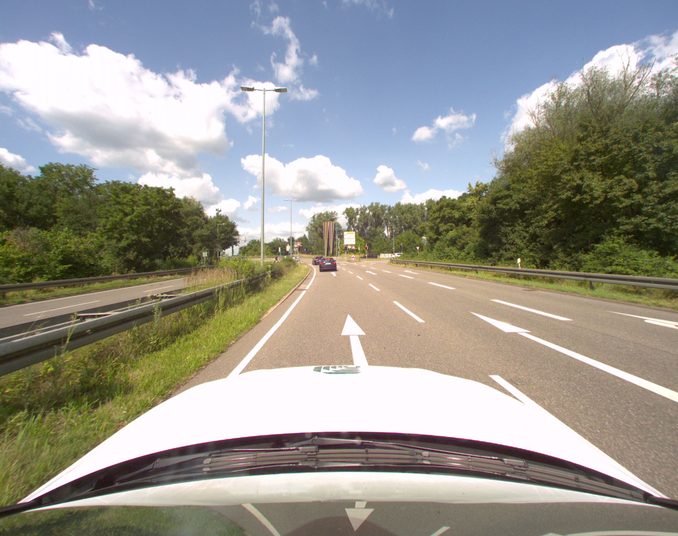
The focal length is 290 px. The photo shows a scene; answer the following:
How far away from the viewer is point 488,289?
40.5ft

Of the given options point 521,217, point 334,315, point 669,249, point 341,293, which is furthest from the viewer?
point 521,217

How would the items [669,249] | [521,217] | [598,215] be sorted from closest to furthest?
[669,249], [598,215], [521,217]

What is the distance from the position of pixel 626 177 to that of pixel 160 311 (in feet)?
60.2

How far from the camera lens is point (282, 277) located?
19026 mm

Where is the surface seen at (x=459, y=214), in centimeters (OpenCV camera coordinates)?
(1762, -774, 4247)

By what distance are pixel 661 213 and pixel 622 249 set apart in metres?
1.77

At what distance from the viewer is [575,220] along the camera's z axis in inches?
632

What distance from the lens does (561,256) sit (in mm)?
16159

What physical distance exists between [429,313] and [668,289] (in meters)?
7.65

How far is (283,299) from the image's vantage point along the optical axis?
10147 mm

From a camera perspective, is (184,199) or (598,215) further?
(184,199)

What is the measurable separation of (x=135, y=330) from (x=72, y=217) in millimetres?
49039

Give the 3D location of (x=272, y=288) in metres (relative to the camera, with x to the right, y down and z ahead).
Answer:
(-2.91, 0.85, 12.47)

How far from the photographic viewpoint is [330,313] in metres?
7.73

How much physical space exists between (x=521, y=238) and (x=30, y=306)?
26.2 m

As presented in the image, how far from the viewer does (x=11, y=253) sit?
17380 millimetres

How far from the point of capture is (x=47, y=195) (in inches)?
1651

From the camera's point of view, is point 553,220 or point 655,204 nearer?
point 655,204

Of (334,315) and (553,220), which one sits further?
(553,220)

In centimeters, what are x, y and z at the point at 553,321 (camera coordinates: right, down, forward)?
(477, 118, 659)

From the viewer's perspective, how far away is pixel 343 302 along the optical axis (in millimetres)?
9544

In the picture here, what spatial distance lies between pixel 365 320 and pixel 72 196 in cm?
6206
